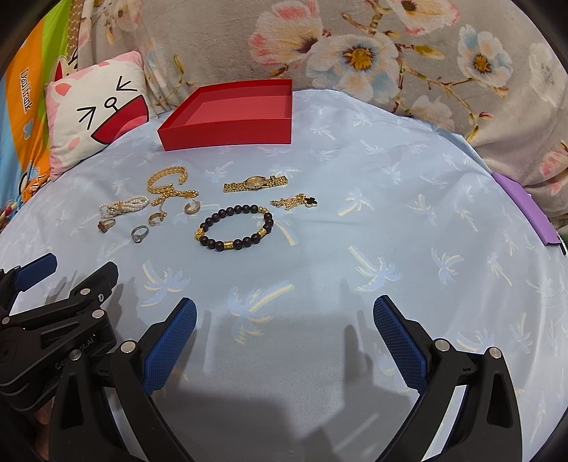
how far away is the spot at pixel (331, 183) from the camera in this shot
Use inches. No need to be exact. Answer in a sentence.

That's 10 inches.

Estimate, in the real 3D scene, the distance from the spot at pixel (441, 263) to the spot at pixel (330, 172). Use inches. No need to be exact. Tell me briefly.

About 7 inches apart.

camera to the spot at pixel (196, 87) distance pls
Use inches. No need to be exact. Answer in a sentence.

It's 19 inches away.

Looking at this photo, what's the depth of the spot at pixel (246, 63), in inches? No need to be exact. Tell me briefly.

Looks like 17 inches.

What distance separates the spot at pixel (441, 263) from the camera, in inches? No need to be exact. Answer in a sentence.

Its depth is about 7 inches.

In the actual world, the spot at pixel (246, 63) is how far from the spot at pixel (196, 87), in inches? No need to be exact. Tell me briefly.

About 7 inches, straight-line.

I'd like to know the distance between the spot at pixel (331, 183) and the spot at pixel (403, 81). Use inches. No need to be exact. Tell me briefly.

approx 15 inches

